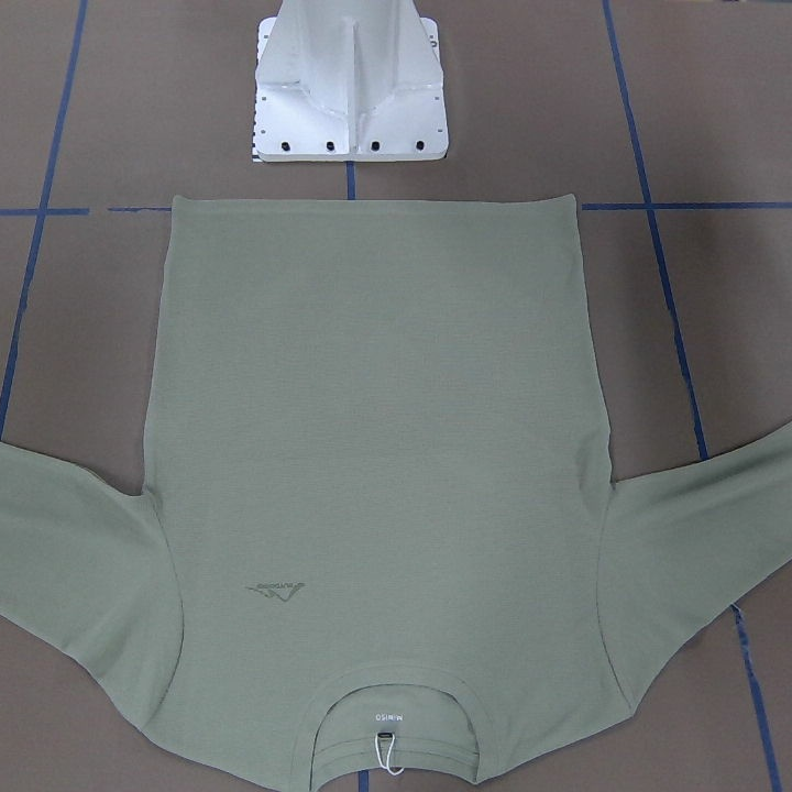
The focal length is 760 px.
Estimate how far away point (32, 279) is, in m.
0.929
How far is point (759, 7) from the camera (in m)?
1.191
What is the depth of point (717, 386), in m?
0.919
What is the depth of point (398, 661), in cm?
75.8
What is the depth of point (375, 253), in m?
0.966
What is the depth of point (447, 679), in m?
0.756
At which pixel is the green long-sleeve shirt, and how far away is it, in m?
(375, 541), 0.814 m
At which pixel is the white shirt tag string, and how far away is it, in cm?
(392, 741), 72.6 cm
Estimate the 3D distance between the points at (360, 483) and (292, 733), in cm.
26.0
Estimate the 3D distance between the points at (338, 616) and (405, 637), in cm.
7.2
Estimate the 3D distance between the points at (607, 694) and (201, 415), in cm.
52.6
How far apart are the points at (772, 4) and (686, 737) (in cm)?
109.4
